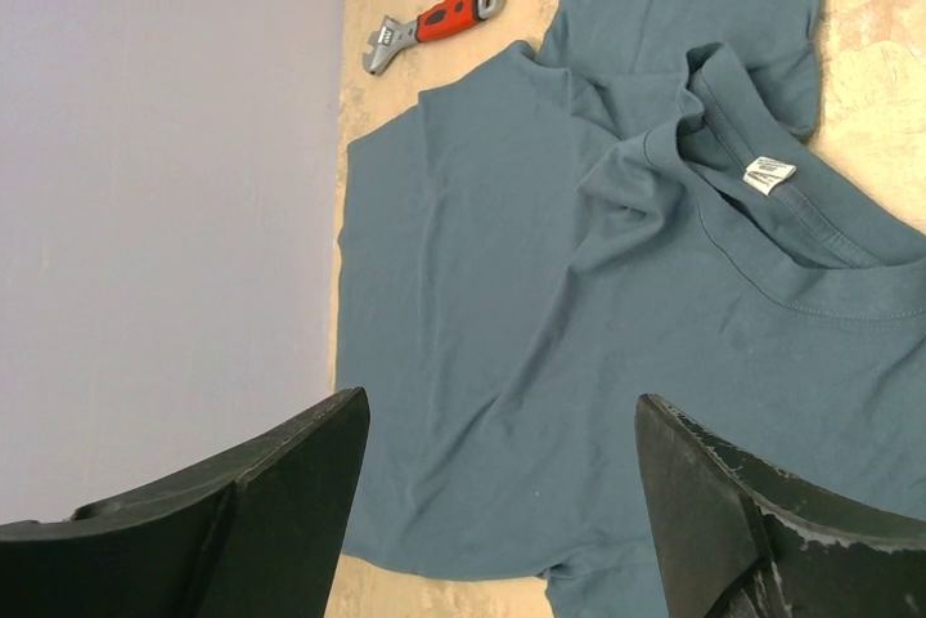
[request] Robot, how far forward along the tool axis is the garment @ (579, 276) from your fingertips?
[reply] approx. 0.207 m
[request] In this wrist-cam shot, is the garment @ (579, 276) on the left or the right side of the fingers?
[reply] right
